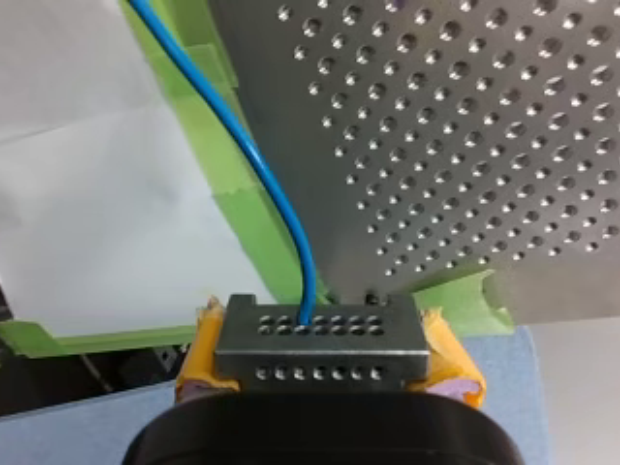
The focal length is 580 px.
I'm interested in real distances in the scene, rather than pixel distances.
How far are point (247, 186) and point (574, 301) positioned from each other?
0.222 metres

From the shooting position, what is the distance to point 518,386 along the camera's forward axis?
45.5 centimetres

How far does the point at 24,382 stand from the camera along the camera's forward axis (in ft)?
2.093

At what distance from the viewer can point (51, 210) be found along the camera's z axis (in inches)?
16.56

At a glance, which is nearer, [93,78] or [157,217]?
[93,78]

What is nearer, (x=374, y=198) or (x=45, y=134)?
(x=374, y=198)

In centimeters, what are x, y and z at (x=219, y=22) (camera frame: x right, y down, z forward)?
(-4.4, -10.2, 28.8)

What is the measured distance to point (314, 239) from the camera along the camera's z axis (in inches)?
14.95

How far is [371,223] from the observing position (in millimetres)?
361

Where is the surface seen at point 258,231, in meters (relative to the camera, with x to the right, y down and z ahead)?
(-0.034, -0.001, 0.385)

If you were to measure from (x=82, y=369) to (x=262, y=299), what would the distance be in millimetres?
539

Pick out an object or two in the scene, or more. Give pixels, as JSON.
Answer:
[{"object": "blue cable", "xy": [272, 183]}]

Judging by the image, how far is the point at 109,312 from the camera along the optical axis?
0.491 metres

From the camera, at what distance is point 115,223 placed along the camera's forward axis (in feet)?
1.347

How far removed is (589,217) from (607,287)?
0.189 feet

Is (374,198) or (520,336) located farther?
(520,336)

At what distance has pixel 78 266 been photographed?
1.500ft

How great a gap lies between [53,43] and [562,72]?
26.2cm
